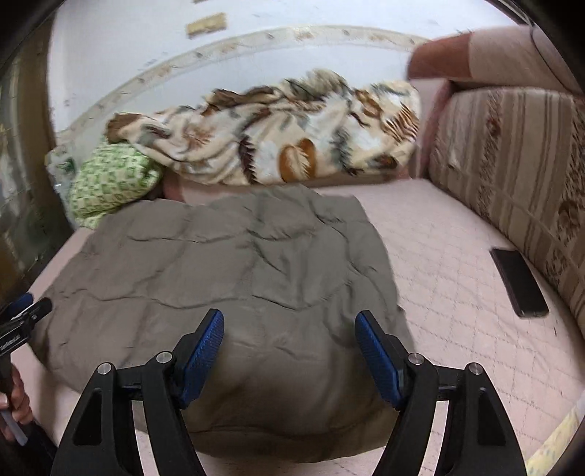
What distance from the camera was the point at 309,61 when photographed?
64.1 cm

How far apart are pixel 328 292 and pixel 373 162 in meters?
0.480

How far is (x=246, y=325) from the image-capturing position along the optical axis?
15.7 cm

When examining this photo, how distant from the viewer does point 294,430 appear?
0.099 metres

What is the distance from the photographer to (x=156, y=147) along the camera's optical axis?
1.770 feet

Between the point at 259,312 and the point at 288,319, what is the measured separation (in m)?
0.023

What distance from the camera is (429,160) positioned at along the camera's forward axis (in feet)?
1.847

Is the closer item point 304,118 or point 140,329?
point 140,329

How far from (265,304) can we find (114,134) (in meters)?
0.924

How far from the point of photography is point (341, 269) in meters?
0.192

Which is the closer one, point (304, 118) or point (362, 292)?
point (362, 292)

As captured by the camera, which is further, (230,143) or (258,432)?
(230,143)

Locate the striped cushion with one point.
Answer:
(512, 154)

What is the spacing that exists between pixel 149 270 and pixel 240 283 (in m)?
0.103

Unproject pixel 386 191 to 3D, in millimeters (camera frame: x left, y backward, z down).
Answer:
(-255, -533, -158)

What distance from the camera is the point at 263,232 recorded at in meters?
0.236

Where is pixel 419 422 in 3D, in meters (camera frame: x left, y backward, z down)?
(-0.036, -0.040, 0.047)

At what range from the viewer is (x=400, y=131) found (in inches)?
20.46

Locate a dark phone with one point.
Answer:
(519, 282)
